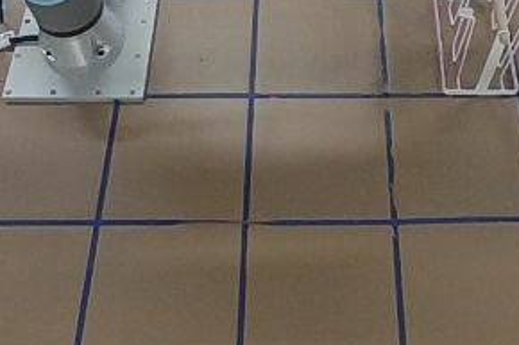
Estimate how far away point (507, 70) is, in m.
1.190
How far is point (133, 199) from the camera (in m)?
1.085
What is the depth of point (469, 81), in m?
1.186
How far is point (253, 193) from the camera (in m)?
1.086
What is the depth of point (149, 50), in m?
1.221
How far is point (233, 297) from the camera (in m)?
1.003
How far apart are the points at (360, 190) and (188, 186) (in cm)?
28.4
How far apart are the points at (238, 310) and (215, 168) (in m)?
0.242
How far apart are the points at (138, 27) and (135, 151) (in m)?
0.259
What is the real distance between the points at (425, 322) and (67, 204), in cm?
60.0
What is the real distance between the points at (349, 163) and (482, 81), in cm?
28.4
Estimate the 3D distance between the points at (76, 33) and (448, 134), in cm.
66.2
